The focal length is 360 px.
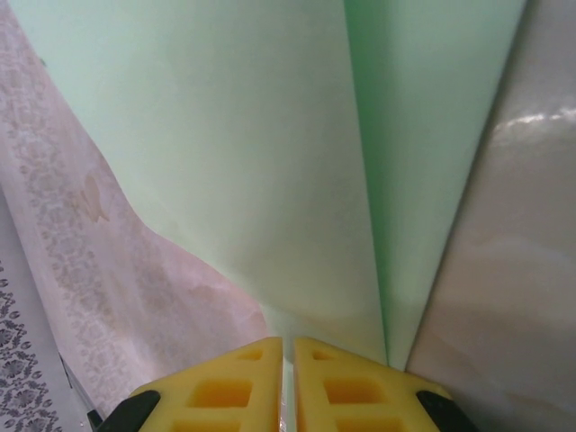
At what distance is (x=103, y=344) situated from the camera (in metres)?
0.292

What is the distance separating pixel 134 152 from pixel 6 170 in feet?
1.405

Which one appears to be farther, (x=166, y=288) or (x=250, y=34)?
(x=166, y=288)

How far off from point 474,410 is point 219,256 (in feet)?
0.255

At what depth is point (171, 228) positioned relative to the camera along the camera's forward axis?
0.131m

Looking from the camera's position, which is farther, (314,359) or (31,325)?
(31,325)

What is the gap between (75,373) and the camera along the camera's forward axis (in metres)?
0.510

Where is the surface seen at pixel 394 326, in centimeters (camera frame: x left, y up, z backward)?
(-2.1, -2.1, -7.1)

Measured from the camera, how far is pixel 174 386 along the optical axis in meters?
0.065

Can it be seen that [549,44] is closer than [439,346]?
Yes

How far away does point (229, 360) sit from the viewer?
0.076 m

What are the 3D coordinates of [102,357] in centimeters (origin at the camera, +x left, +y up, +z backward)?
(16.5, -12.2, -31.0)

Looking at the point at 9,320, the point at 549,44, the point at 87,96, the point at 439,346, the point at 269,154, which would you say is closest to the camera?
the point at 549,44

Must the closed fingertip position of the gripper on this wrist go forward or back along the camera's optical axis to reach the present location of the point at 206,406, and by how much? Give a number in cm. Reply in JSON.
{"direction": "back", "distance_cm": 2.3}

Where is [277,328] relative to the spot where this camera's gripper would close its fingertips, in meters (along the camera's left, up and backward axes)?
(0.004, 0.005, -0.007)

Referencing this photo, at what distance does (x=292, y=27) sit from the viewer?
0.071 metres

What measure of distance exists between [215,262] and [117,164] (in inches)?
2.84

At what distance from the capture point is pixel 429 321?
0.063m

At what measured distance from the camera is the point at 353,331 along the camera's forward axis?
0.081m

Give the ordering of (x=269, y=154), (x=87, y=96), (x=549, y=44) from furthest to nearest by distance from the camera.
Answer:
1. (x=87, y=96)
2. (x=269, y=154)
3. (x=549, y=44)

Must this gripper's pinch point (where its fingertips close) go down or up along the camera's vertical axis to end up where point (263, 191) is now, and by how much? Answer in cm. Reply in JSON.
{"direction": "up", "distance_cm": 4.3}

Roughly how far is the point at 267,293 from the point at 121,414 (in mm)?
49

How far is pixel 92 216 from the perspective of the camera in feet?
0.675

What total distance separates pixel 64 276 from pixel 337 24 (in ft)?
1.212

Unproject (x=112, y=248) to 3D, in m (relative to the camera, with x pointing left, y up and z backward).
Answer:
(0.096, -0.016, -0.192)

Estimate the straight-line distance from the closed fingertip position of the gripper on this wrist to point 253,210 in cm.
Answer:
3.9

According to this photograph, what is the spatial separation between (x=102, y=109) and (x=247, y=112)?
8.9cm
